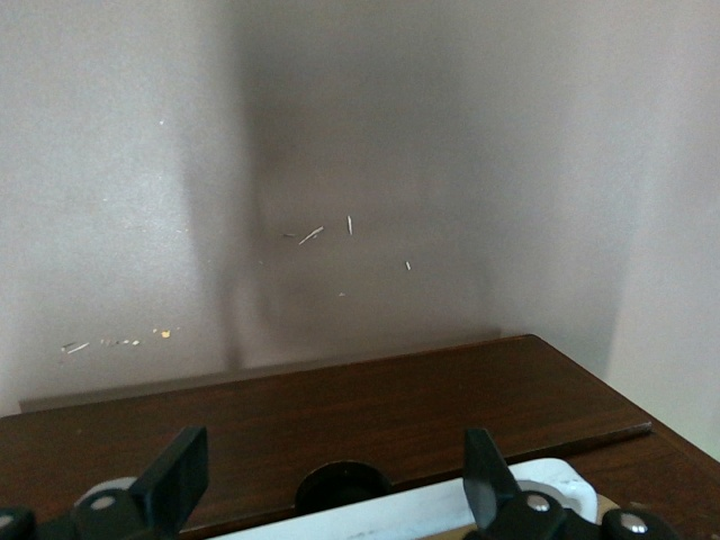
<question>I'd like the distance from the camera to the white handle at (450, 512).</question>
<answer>5.4 inches</answer>
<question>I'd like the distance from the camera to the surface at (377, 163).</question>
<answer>9.9 inches</answer>
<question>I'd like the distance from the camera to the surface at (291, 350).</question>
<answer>10.8 inches</answer>
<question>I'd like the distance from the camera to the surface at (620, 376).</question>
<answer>14.4 inches</answer>
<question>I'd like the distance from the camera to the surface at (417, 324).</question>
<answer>11.6 inches</answer>
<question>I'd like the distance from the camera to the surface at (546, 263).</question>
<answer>12.1 inches</answer>
